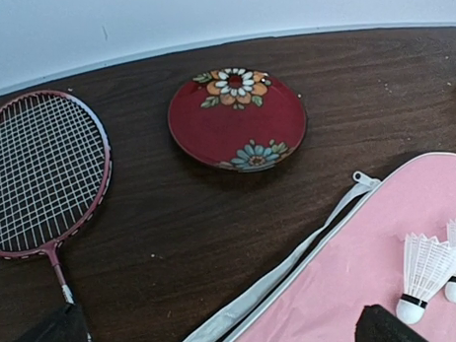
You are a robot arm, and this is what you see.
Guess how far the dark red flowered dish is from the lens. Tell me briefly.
About 38.1 centimetres.
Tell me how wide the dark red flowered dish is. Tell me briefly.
Around 15.6 centimetres across.
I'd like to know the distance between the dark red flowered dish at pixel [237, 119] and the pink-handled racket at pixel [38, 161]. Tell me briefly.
Close to 23.8 centimetres.
